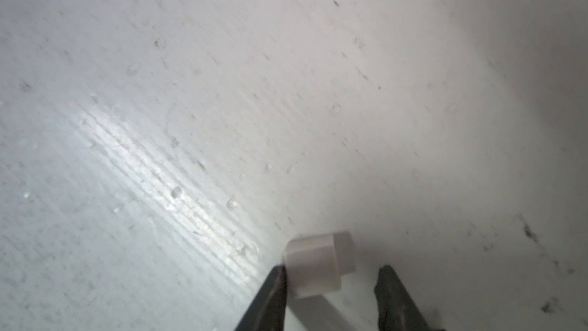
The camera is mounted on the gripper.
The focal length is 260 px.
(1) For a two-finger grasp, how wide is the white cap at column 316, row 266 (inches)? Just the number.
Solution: 1.0
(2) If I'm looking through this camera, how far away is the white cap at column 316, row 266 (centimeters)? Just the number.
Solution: 9.1
